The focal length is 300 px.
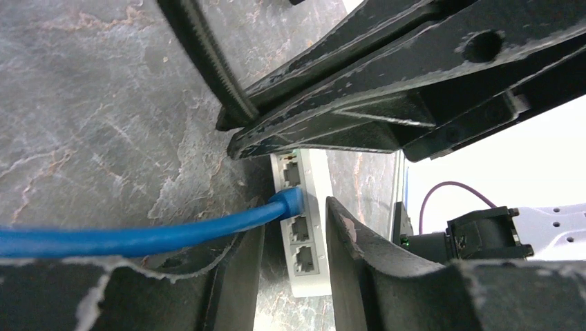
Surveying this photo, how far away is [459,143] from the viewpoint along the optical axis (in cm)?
12.1

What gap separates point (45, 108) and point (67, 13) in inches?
1.58

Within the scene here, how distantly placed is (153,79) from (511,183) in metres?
0.738

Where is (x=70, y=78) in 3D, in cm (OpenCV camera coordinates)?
(-8.1, -3.1, 10.5)

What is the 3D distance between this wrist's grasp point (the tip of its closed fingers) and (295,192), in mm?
6

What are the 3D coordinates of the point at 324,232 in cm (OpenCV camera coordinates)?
(1.4, 3.5, 15.9)

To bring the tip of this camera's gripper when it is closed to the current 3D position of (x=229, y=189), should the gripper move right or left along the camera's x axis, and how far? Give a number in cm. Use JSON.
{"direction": "left", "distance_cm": 3.5}

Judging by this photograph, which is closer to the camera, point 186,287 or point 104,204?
point 186,287

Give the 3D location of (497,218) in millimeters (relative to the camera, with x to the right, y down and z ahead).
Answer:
(239, 63, 356)

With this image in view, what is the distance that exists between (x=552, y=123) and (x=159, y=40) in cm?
69.8

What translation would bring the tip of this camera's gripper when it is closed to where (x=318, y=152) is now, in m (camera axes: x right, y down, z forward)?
(0.014, -0.027, 0.028)

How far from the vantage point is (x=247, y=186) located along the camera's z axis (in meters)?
0.176

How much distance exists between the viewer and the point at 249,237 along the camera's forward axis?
101 mm

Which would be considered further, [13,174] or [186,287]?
[13,174]

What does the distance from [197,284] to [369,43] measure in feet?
0.256

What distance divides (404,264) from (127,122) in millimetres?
114

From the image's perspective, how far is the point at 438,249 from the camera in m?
0.393

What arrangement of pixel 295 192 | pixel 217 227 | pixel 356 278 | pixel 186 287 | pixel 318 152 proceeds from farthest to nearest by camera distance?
pixel 318 152 > pixel 295 192 > pixel 217 227 > pixel 356 278 > pixel 186 287

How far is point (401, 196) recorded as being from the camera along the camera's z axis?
0.557m

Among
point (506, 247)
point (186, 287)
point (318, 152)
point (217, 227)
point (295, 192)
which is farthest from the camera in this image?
point (506, 247)

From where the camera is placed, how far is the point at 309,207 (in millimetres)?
158

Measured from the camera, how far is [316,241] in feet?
0.518

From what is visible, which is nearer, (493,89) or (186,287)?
(186,287)

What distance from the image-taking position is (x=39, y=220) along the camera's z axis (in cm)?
8.9

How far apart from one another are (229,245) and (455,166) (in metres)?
0.692

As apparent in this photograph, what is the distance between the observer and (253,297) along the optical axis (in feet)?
0.351

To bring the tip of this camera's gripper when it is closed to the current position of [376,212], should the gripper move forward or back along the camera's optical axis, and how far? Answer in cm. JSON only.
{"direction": "forward", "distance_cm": 24.3}
